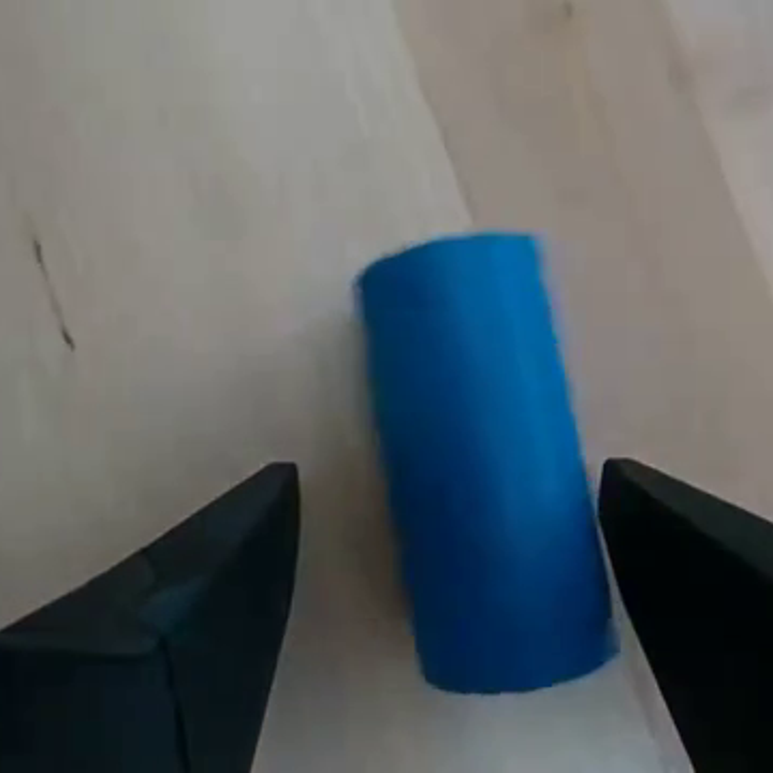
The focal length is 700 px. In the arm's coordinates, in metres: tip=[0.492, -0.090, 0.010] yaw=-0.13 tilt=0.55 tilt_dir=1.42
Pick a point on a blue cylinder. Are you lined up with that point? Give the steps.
Blue cylinder: pixel (479, 456)
Where the gripper would land: (444, 499)
Offset right in the picture ≈ 0.003 m
Offset up in the picture ≈ 0.005 m
Picture right, in the arm's axes = (cos(yaw), sin(yaw)) = (cos(-0.13), sin(-0.13)) = (0.992, -0.130)
Picture up, in the arm's axes = (-sin(yaw), cos(yaw)) = (0.130, 0.992)
Move = offset right · picture right + offset up · picture up = 0.003 · (0.992, -0.130) + 0.005 · (0.130, 0.992) = (0.004, 0.005) m
New position = tip + move = (0.492, -0.090) + (0.004, 0.005) = (0.496, -0.085) m
Length of the move = √(0.004² + 0.005²) = 0.006 m
Lined up (within 0.02 m)? 0.006 < 0.02, so yes
